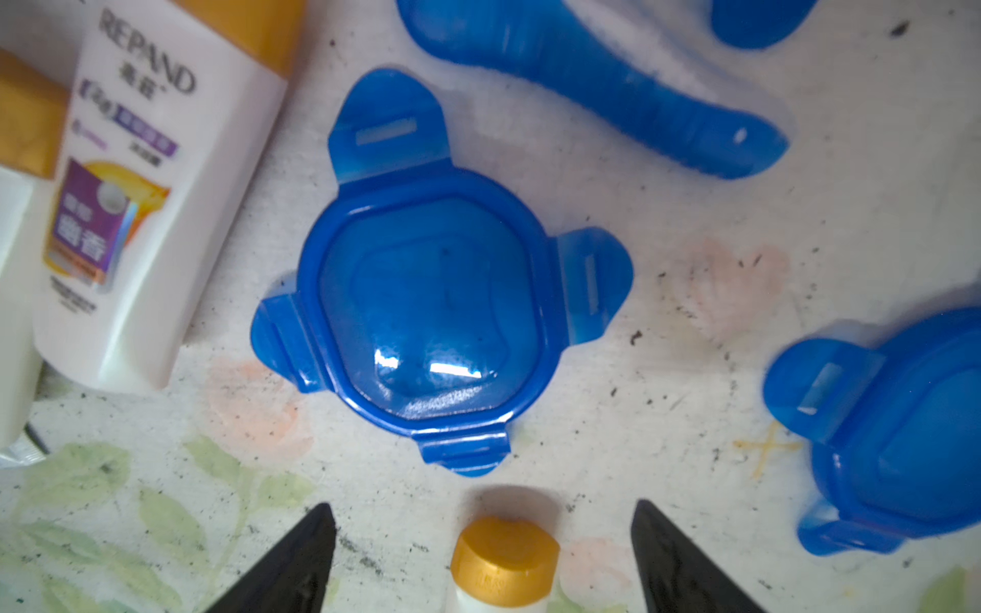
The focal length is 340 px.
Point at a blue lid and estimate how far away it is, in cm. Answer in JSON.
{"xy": [427, 315], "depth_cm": 11.4}
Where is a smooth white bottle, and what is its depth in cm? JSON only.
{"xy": [182, 73], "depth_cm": 8.0}
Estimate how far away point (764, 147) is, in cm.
9.2
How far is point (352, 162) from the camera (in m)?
0.100
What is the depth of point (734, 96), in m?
0.098
